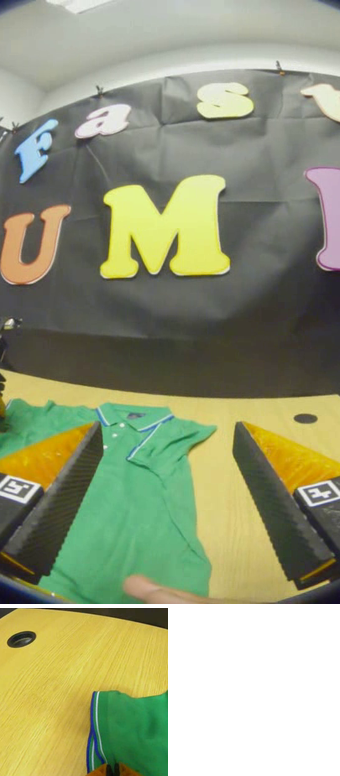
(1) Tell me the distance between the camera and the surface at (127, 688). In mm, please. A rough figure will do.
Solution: Estimated at 202 millimeters.
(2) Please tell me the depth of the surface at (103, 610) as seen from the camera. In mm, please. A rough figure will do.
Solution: Close to 330 millimeters.
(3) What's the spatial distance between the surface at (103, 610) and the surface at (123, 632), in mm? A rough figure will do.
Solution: 88 millimeters
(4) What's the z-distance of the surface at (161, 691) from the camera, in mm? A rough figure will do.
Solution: I'd estimate 196 millimeters.
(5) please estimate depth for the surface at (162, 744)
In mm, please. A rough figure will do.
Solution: Maybe 150 millimeters.
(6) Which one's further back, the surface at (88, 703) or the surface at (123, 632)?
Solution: It would be the surface at (123, 632).
